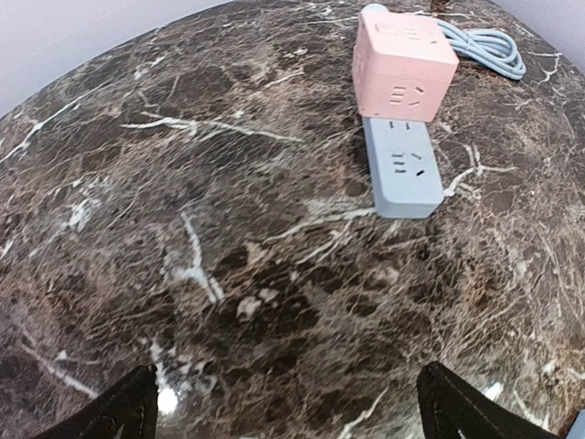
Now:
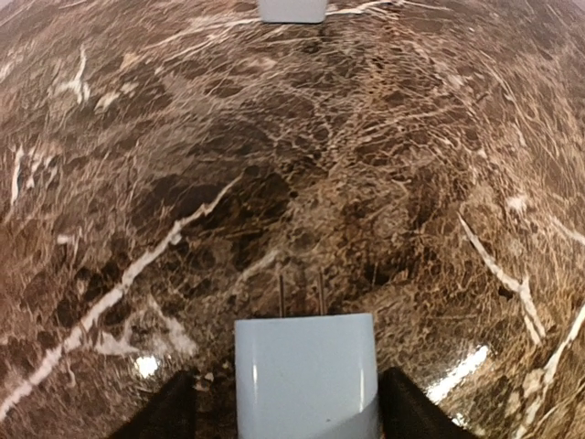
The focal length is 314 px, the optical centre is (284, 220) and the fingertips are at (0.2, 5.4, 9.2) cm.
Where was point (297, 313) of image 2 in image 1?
out of view
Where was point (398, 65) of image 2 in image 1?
[484, 263]
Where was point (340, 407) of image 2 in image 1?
out of view
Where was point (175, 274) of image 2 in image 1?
out of view
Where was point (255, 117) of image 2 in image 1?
[391, 337]
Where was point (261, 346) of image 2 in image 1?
out of view
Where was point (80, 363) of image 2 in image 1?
out of view
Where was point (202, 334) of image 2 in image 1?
out of view
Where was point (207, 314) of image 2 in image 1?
out of view
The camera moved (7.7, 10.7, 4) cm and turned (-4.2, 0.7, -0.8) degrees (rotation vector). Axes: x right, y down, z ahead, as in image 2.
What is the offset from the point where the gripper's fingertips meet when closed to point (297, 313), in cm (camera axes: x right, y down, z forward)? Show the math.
In image 1: out of view, so can't triangulate
Depth ≈ 11.0 cm
Right of the camera = (x − centre x) × depth / focal length = (297 − 284) × 11.0 / 314 = 0.5 cm
Down from the camera = (y − centre y) × depth / focal length = (313 − 220) × 11.0 / 314 = 3.3 cm
Offset = (right, down, depth) − fingertips = (0.5, 3.3, 11.0) − (0.2, 5.4, 9.2) = (0.3, -2.1, 1.8) cm
Would the fingertips close on that exact spot? no
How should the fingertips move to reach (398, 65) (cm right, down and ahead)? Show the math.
In image 1: (484, 263)
Lens distortion: too large to triangulate
Depth ≈ 15.7 cm
Right of the camera ≈ 6.5 cm
Down from the camera ≈ -8.9 cm
Offset = (right, down, depth) − fingertips = (6.5, -8.9, 15.7) − (0.2, 5.4, 9.2) = (6.3, -14.3, 6.5) cm
Would the fingertips close on that exact spot? no
